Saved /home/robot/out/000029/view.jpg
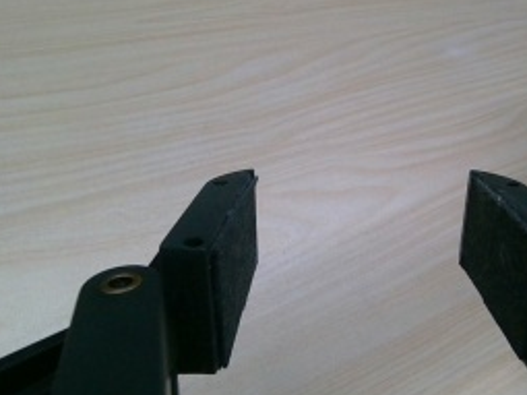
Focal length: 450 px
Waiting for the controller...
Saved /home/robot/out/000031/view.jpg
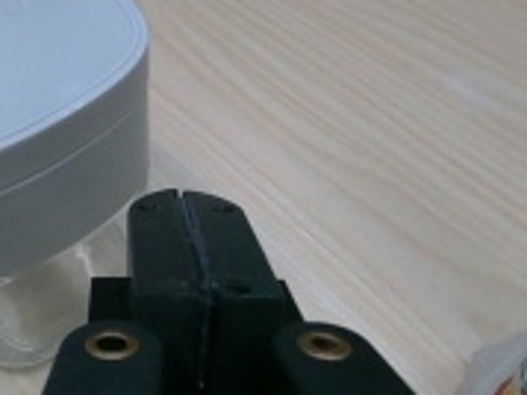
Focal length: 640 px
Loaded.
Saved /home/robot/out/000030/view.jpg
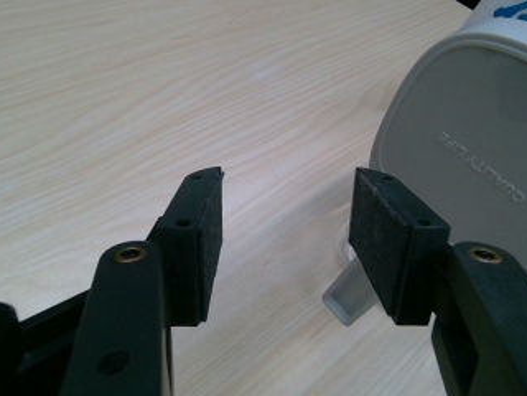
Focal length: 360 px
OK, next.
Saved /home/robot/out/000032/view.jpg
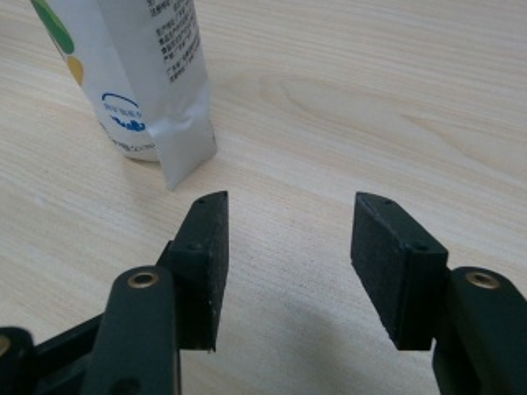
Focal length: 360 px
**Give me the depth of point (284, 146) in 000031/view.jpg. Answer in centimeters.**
Approx. 28.7cm

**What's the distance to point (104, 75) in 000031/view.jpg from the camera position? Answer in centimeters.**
Approx. 13.7cm

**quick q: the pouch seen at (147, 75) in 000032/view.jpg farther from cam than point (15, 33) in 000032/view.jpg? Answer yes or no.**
No

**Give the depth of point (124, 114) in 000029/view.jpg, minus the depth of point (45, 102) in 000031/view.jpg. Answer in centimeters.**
14.0cm

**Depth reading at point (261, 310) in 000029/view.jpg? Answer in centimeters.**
Approx. 20.7cm

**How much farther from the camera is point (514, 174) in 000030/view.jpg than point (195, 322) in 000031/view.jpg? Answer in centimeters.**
3.4cm

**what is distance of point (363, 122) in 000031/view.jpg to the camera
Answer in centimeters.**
Approx. 30.1cm

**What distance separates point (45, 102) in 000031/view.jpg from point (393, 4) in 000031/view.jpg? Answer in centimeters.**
Approx. 26.3cm

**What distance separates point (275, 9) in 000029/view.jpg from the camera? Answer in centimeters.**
Approx. 34.8cm

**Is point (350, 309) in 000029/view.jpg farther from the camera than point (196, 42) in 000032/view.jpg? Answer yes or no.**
Yes

